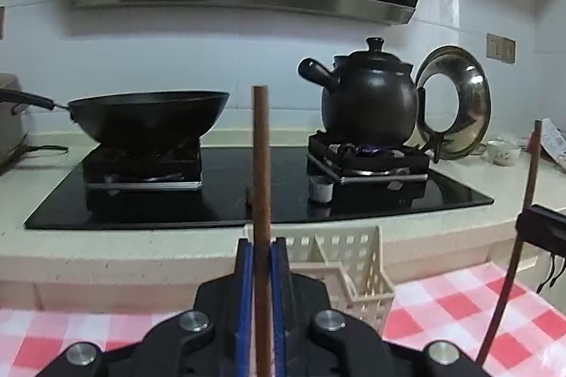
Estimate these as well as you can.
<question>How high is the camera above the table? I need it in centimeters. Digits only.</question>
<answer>31.0</answer>
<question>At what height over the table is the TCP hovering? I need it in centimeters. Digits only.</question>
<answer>24.3</answer>
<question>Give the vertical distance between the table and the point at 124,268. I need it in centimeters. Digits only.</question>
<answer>8.2</answer>
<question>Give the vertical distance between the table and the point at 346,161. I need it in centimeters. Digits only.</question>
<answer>14.1</answer>
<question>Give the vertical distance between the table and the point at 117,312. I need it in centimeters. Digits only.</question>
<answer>0.0</answer>
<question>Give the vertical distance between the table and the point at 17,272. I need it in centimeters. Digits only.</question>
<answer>7.2</answer>
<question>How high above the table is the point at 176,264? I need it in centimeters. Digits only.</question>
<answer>8.6</answer>
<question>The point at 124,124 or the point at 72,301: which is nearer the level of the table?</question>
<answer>point at 72,301</answer>
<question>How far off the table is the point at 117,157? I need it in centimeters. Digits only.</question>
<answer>15.3</answer>
